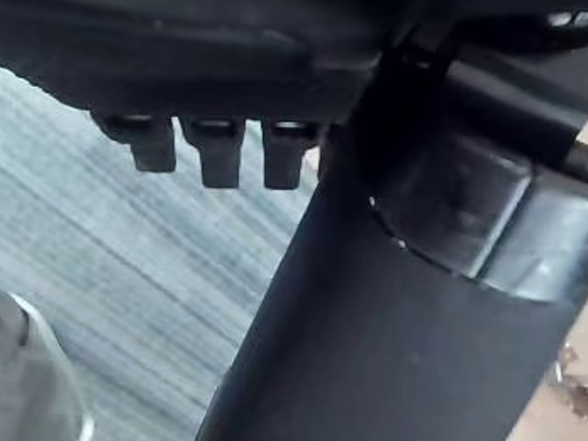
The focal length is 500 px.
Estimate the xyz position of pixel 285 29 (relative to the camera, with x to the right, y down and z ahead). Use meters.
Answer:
(-0.001, -0.018, 0.049)

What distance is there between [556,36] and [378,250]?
0.087 feet

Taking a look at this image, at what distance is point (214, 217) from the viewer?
0.502 metres

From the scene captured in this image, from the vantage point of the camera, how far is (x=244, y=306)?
497mm

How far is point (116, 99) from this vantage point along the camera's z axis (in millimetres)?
82

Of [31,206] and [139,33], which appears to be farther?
[31,206]

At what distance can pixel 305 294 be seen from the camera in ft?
0.169

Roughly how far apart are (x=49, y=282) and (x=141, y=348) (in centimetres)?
9.3

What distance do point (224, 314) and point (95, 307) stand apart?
118mm

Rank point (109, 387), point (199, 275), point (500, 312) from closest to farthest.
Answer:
point (500, 312), point (109, 387), point (199, 275)

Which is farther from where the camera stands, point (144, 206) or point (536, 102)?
point (144, 206)

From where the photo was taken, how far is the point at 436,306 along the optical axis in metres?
0.047

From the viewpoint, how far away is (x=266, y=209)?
1.756ft

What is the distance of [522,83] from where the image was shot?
48mm

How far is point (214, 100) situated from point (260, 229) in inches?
17.66

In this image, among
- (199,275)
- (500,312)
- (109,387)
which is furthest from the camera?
(199,275)

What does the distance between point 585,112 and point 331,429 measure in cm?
4.0

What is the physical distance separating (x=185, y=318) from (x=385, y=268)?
43.9 cm

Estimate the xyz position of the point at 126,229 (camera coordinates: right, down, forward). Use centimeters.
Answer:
(-15.1, 0.9, 45.3)

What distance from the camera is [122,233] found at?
0.451 m

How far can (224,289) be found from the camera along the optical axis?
1.606ft

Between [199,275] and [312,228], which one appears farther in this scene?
[199,275]

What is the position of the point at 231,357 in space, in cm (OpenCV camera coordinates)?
(-6.2, 13.2, 47.8)
